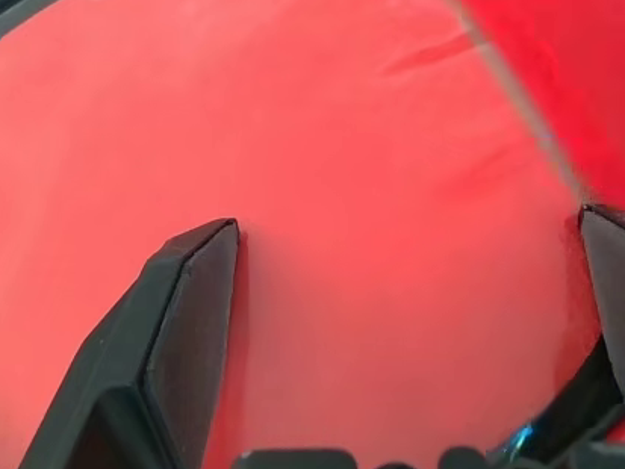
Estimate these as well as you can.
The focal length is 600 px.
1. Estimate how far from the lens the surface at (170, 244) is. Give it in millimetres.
112mm.
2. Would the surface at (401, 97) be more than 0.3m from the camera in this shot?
no
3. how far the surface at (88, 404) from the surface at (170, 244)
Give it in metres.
It comes to 0.040m.
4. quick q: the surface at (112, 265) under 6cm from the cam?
no
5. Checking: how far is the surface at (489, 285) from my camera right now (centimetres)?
Estimated at 12.5cm.
